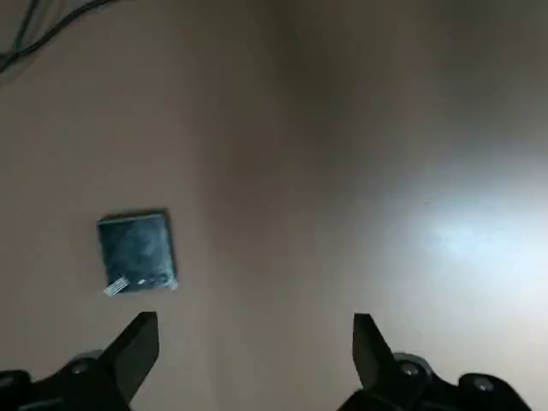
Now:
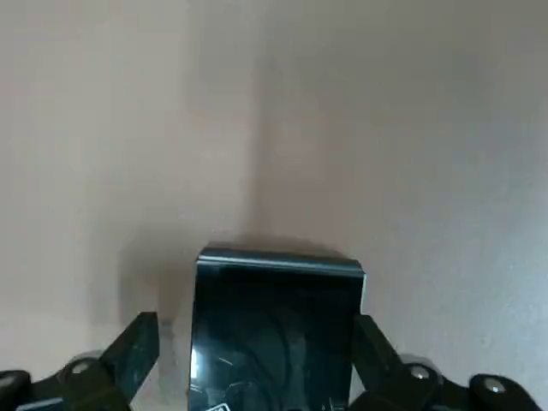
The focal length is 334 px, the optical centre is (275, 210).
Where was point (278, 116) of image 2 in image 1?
[124, 160]
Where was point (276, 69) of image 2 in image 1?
[119, 142]
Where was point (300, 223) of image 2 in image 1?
[142, 199]
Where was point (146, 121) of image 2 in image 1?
[71, 172]
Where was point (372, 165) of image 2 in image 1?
[165, 172]
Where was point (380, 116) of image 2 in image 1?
[164, 152]
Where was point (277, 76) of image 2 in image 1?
[120, 145]
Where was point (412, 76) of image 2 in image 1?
[172, 135]
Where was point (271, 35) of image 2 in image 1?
[113, 130]
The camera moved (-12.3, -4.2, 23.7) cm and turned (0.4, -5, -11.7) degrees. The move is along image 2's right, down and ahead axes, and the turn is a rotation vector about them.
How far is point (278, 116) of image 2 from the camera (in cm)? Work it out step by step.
Same point in image 1: (124, 160)
Lens distortion: small
Corrected for the turn = (124, 160) rotated by (-0.4, 5, 11.7) degrees = (170, 138)
Shift in x = 170 - 278 = -108 px
Pixels from centre = 170 - 275 = -105 px
Depth = (focal length * move right - pixels from centre * move ahead) / shift = (334 * (-12.3) - (-105) * 23.7) / (-108) = (-4108.2 - (-2488.5)) / (-108) = -1619.7 / (-108) = 15.0 cm
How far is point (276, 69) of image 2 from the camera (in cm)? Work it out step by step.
Same point in image 1: (119, 142)
Lens distortion: small
Corrected for the turn = (119, 142) rotated by (-0.4, 5, 11.7) degrees = (169, 120)
Shift in x = 169 - 276 = -107 px
Pixels from centre = 169 - 275 = -106 px
Depth = (focal length * move right - pixels from centre * move ahead) / shift = (334 * (-12.3) - (-106) * 23.7) / (-107) = (-4108.2 - (-2512.2)) / (-107) = -1596 / (-107) = 14.9 cm
